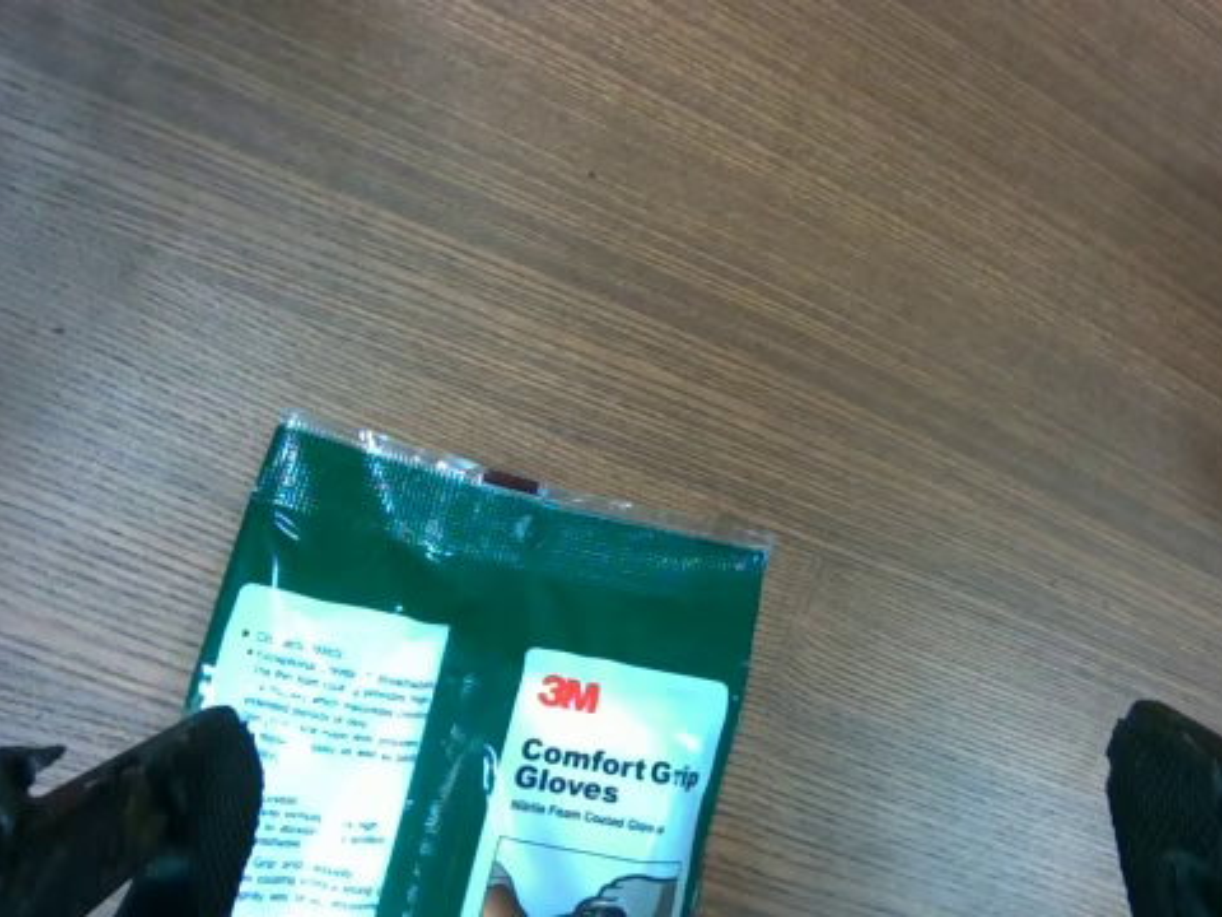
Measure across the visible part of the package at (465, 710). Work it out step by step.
Real size ≈ 13.7 cm
Endpoints: (202, 650), (723, 769)
Apparent size = sqrt((723 - 202)^2 + (769 - 650)^2) = 534 px
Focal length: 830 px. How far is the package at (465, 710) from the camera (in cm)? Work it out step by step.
Depth = focal length * real size / apparent size = 830 * 13.7 / 534 = 21.3 cm
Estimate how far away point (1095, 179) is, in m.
0.306
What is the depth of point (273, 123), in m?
0.219
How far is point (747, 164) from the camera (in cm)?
26.2
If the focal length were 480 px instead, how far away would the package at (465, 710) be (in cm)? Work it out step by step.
Depth = focal length * real size / apparent size = 480 * 13.7 / 534 = 12.3 cm
